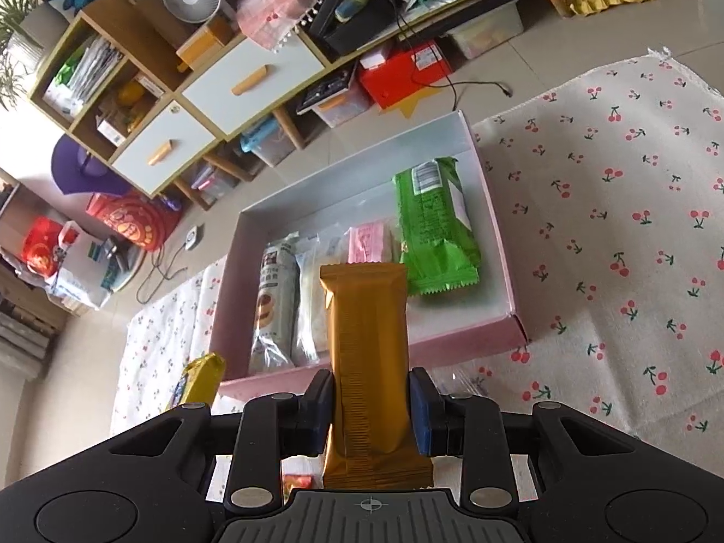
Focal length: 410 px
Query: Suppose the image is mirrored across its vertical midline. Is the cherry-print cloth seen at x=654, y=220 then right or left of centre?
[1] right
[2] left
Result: 2
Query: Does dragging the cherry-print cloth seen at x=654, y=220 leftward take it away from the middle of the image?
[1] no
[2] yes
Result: 1
